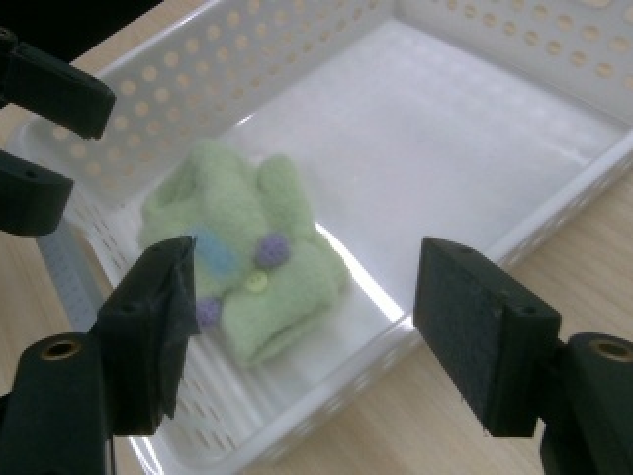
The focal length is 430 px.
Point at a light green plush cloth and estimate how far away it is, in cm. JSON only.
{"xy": [271, 274], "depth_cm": 19.9}
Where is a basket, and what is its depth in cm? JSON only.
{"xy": [459, 113], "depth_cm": 26.3}
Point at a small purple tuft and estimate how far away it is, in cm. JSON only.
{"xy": [273, 246], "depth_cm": 19.5}
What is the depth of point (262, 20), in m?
0.27
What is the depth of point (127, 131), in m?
0.26
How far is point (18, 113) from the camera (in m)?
0.38
